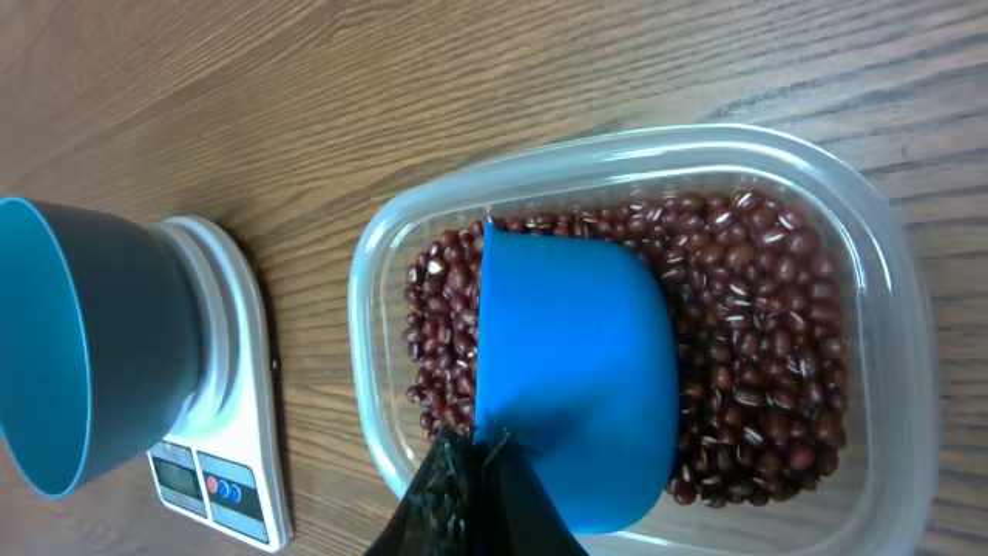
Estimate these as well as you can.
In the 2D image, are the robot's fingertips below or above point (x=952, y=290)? Below
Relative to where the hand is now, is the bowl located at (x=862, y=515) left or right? Right
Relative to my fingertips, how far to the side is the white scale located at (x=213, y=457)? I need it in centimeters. Left 19 cm
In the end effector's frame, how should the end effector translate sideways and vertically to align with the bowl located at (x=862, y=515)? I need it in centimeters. Right 12 cm and down 7 cm
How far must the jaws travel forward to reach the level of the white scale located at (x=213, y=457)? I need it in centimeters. Roughly 18 cm
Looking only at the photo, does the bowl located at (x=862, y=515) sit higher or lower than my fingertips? Lower
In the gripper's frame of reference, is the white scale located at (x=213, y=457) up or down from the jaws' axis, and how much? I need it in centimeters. Down 18 cm
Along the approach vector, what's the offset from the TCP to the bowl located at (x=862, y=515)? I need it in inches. Roughly 2 in
